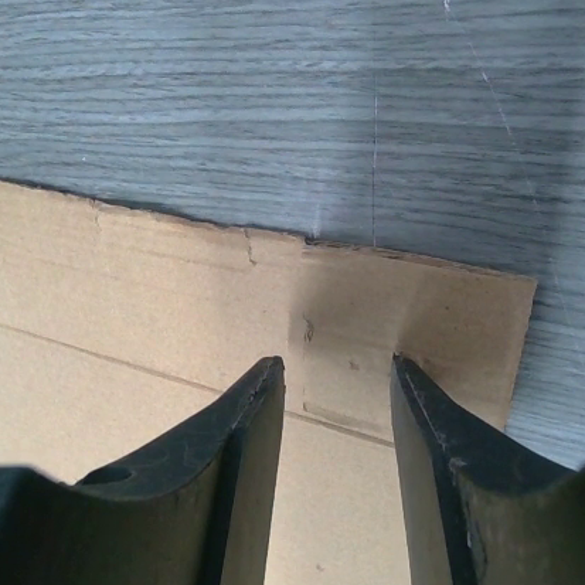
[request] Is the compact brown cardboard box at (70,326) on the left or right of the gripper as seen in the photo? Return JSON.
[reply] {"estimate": "left"}
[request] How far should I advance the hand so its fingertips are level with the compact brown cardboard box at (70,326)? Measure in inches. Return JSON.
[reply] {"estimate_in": 1.4}
